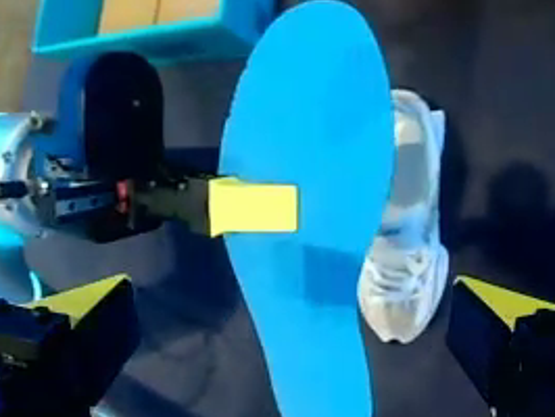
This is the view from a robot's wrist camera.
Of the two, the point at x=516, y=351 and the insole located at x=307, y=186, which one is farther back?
insole located at x=307, y=186

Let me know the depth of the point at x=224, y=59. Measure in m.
0.607

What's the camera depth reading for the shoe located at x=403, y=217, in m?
0.371

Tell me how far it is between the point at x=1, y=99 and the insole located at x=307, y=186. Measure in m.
2.541

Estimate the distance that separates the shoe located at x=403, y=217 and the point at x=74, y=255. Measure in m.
0.621

